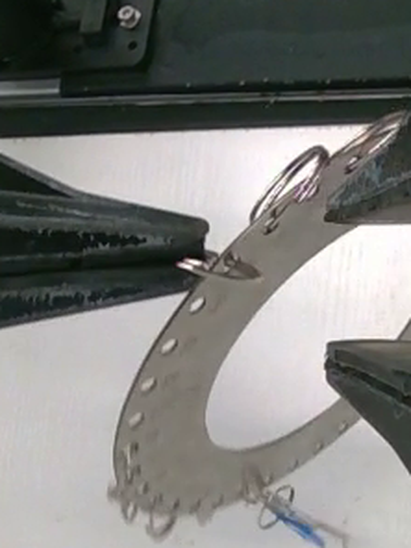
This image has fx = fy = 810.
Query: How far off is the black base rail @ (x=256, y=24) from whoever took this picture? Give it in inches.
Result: 19.7 in.
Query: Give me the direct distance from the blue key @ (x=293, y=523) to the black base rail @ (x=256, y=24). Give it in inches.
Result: 11.7 in.
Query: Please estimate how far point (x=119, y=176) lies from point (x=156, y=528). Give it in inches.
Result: 8.3 in.
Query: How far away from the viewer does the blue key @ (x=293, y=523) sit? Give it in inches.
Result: 16.0 in.
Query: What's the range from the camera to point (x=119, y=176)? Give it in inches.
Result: 19.7 in.
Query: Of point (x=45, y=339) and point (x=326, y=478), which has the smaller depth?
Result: Point (x=326, y=478).
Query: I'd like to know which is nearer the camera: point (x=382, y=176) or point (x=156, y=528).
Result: Point (x=382, y=176).
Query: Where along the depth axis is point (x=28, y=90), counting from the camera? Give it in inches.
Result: 21.6 in.
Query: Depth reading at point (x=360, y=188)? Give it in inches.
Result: 4.8 in.
